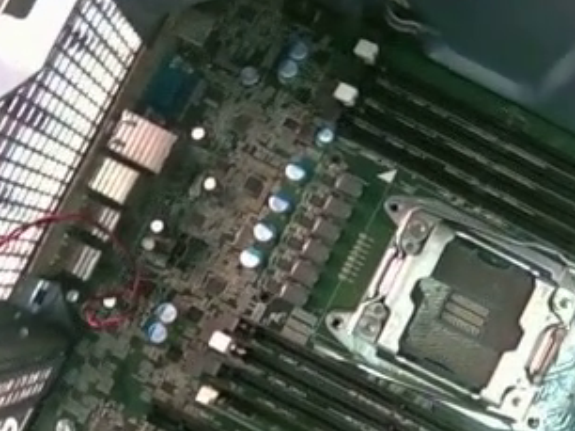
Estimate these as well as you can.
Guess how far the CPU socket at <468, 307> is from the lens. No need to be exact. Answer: Roughly 13 in
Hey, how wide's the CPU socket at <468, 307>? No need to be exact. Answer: Roughly 3 in
